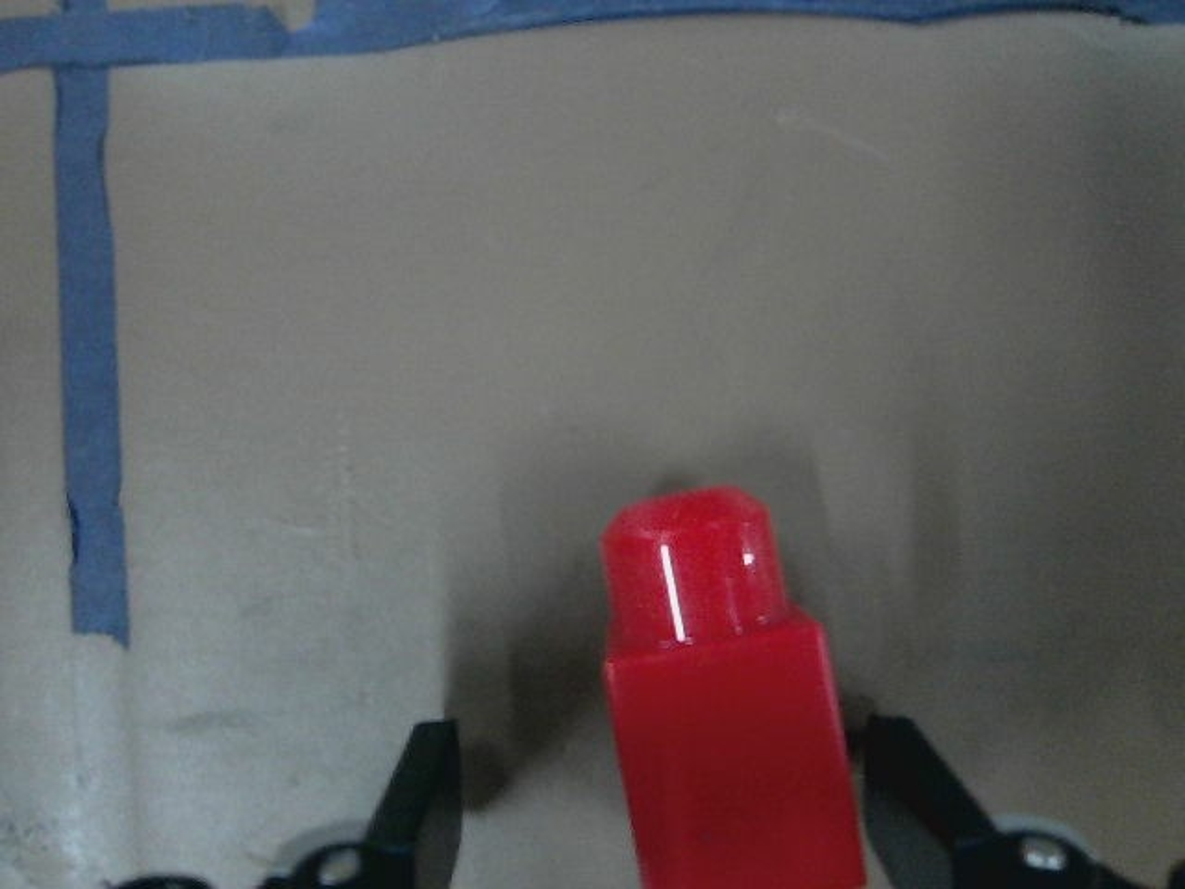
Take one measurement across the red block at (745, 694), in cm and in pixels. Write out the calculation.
Actual size ≈ 3.2 cm
Opposite edges: (612, 718), (833, 679)
Size in pixels = √((833 − 612)² + (718 − 679)²) = 224 px
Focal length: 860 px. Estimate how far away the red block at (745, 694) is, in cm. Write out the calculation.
Distance from the camera = focal length × actual size / size in pixels = 860 × 3.2 / 224 = 12.3 cm
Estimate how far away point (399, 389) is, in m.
0.15
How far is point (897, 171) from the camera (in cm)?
14.8
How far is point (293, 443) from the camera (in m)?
0.15
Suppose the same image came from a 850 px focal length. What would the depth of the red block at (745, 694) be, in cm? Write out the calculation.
Distance from the camera = focal length × actual size / size in pixels = 850 × 3.2 / 224 = 12.1 cm
